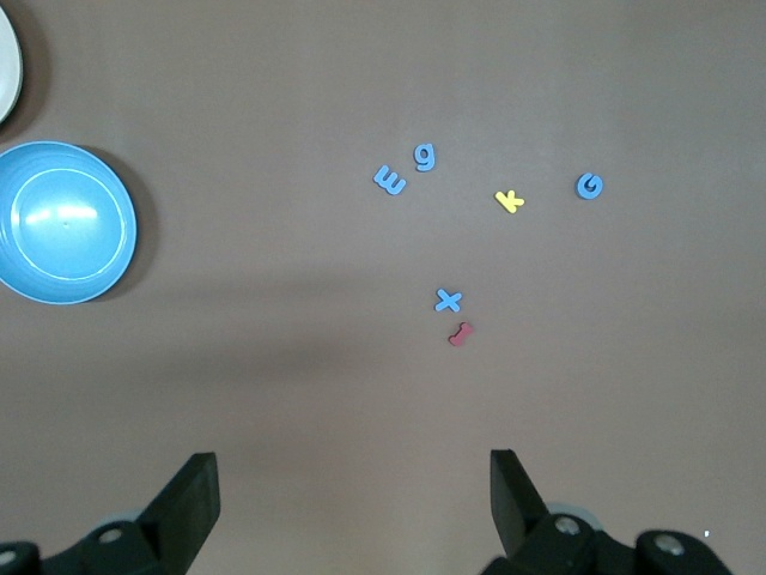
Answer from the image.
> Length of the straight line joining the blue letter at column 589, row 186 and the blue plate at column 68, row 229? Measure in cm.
66.0 cm
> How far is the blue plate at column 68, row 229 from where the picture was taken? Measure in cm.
57.8 cm
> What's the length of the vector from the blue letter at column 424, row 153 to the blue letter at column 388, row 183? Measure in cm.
5.8 cm
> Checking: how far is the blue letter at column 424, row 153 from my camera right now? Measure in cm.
57.8 cm
